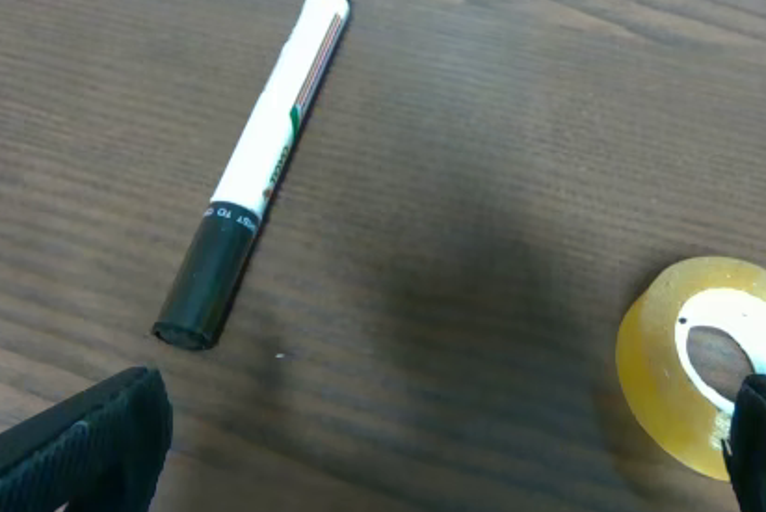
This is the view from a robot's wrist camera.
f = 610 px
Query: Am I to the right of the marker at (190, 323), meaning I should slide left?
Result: Yes.
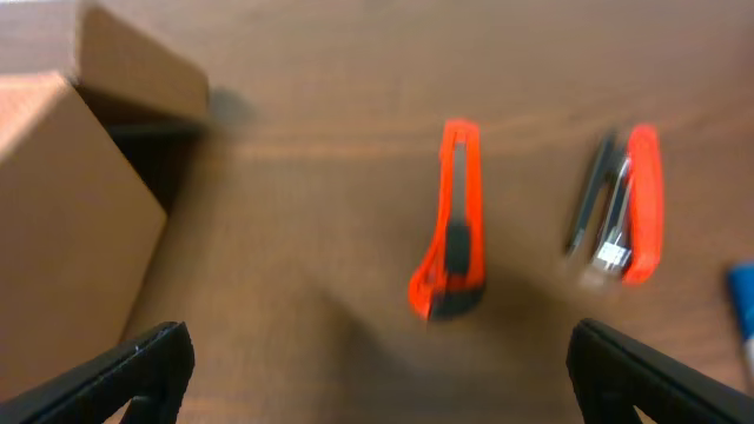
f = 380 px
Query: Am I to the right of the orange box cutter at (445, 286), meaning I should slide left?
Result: No.
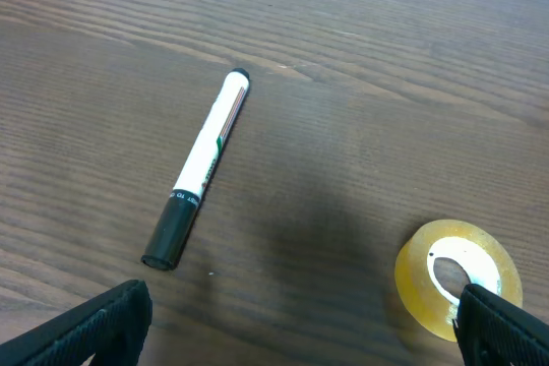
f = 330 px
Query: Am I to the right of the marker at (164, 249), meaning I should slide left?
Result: Yes.
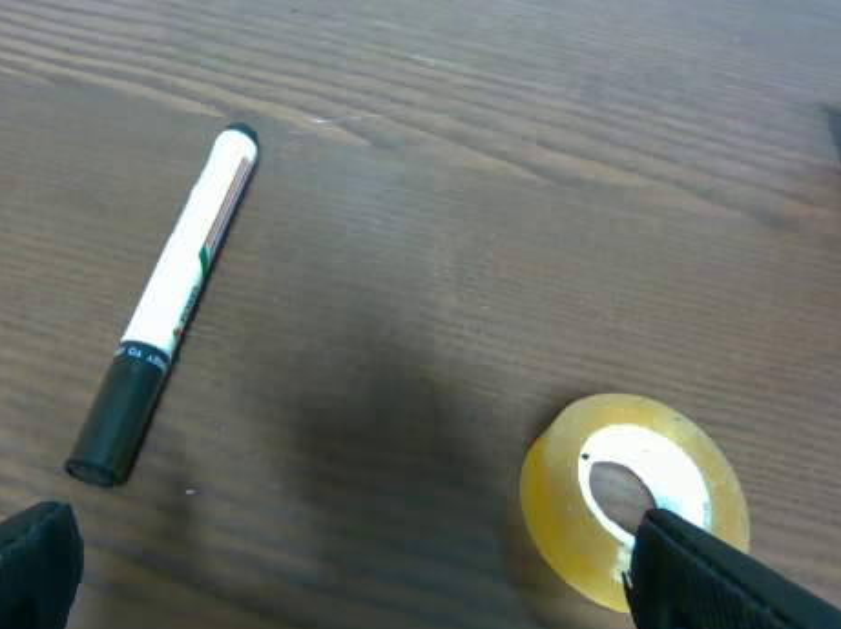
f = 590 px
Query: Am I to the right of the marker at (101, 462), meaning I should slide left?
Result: Yes.
